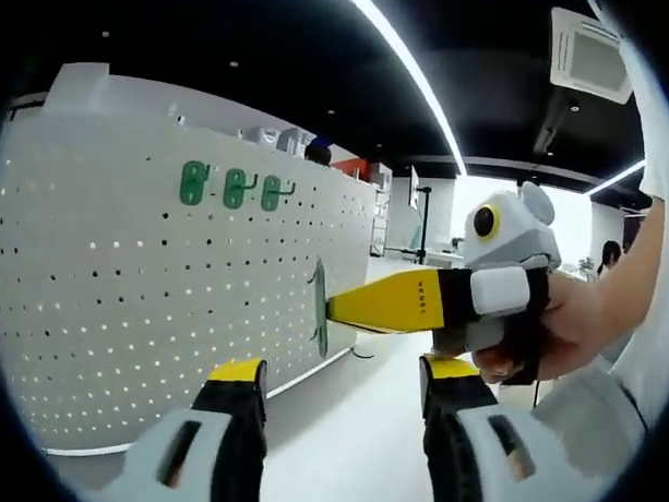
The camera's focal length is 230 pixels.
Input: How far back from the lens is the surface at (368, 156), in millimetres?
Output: 4553 millimetres
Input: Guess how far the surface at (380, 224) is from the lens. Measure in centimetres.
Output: 461 centimetres
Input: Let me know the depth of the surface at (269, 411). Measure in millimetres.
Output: 282 millimetres
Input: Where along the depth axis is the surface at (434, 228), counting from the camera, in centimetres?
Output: 489 centimetres
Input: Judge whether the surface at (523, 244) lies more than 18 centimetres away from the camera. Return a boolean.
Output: false
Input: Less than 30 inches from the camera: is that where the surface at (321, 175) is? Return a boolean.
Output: true
